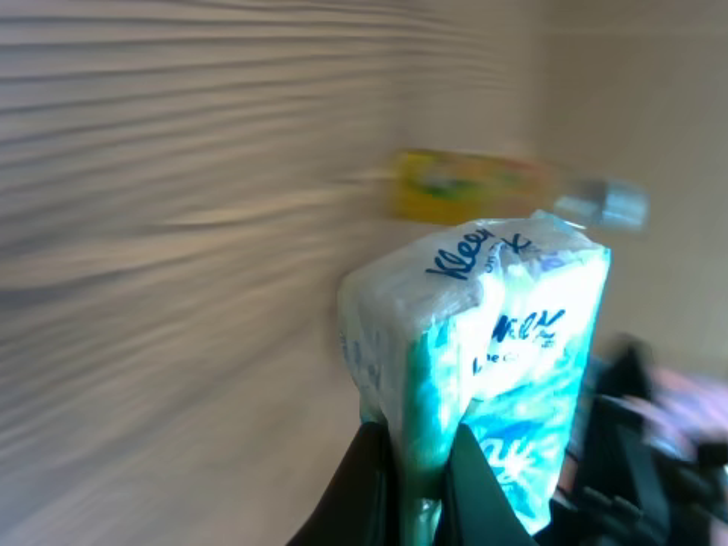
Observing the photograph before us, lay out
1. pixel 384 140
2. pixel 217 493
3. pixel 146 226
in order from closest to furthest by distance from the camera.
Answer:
pixel 146 226 < pixel 217 493 < pixel 384 140

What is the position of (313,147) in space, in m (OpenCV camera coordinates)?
(-0.026, -0.067, 0.267)

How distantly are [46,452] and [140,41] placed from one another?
0.135m

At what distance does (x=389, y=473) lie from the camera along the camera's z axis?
0.256 feet

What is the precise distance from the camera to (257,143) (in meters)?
0.227

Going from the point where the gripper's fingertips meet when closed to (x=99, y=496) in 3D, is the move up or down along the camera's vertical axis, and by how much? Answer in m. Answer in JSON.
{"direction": "down", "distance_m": 0.045}

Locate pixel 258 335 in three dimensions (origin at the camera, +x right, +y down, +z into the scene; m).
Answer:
(-0.051, 0.031, 0.250)

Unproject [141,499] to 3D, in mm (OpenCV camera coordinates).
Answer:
(-86, 89, 199)

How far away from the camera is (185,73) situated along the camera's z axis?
0.613ft

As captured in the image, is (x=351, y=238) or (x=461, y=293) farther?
(x=351, y=238)

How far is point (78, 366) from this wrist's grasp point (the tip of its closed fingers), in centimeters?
12.4

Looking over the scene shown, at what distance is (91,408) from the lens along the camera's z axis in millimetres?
174

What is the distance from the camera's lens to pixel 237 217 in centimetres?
22.3

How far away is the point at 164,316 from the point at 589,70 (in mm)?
869

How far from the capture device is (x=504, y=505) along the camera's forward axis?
6.2 cm

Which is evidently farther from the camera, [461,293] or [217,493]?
[217,493]

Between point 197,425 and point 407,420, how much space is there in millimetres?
173

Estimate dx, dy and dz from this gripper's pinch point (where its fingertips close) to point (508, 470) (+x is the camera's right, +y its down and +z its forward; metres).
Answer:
(0.022, 0.007, 0.003)

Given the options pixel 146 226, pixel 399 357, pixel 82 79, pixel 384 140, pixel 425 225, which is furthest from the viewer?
pixel 425 225

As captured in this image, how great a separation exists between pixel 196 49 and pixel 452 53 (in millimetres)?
308

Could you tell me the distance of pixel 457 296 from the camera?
0.241ft

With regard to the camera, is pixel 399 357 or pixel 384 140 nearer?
pixel 399 357

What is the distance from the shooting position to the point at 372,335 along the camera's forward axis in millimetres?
80

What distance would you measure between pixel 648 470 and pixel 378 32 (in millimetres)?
359

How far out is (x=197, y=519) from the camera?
23.0 centimetres

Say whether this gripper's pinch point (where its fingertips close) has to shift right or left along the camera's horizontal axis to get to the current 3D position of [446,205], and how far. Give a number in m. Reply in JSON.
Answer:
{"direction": "right", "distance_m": 0.051}

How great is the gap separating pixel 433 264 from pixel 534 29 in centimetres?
81.5
